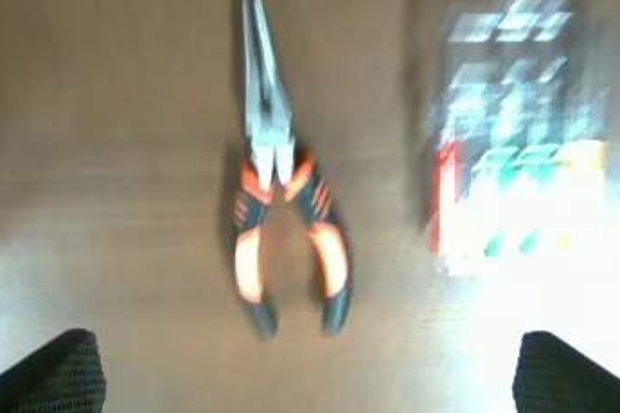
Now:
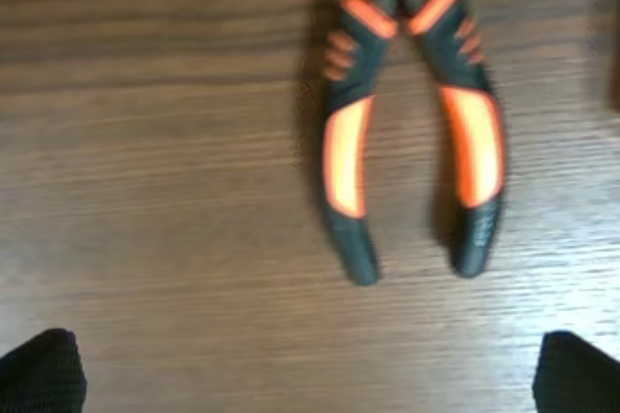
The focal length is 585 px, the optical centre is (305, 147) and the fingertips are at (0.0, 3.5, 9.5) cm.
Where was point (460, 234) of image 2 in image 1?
[325, 311]
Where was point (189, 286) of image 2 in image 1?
[154, 336]
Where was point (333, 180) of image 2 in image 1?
[243, 280]
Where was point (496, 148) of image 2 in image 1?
[345, 262]
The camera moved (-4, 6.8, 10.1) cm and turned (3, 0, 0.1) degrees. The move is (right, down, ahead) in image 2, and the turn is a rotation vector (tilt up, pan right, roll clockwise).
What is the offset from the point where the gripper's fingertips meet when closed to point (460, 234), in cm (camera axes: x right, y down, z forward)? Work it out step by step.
Match in image 1: (325, 311)
Lens distortion: small
Without the rotation = (325, 311) rotated by (-3, 0, -0.1) degrees = (326, 345)
Disparity in x = 326 - 460 = -134 px
Pixels from centre = 326 - 305 = 21 px
Depth = (focal length * move right - pixels from centre * move ahead) / disparity = (585 * (-4) - 21 * 10.1) / (-134) = (-2340 - 212.1) / (-134) = -2552.1 / (-134) = 19.0 cm
Right of the camera = (x - centre x) * depth / focal length = (460 - 305) * 19.0 / 585 = 5.0 cm
Down from the camera = (y - centre y) * depth / focal length = (234 - 147) * 19.0 / 585 = 2.8 cm
Offset = (right, down, depth) - fingertips = (5.0, 2.8, 19.0) - (0.0, 3.5, 9.5) = (5.0, -0.7, 9.5) cm
Is that point where the fingertips would close? no
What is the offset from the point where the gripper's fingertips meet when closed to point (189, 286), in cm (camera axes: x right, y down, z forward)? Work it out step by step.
Match in image 1: (154, 336)
Lens distortion: small
Without the rotation = (154, 336) rotated by (-3, 0, -0.1) degrees = (152, 371)
Disparity in y = 371 - 286 = 85 px
Pixels from centre = 371 - 147 = 224 px
Depth = (focal length * move down - pixels from centre * move ahead) / disparity = (585 * 6.8 - 224 * 10.1) / 85 = (3978 - 2262.4) / 85 = 1715.6 / 85 = 20.2 cm
Right of the camera = (x - centre x) * depth / focal length = (189 - 305) * 20.2 / 585 = -4.0 cm
Down from the camera = (y - centre y) * depth / focal length = (286 - 147) * 20.2 / 585 = 4.8 cm
Offset = (right, down, depth) - fingertips = (-4.0, 4.8, 20.2) - (0.0, 3.5, 9.5) = (-4.0, 1.3, 10.7) cm
Is that point where the fingertips would close? no
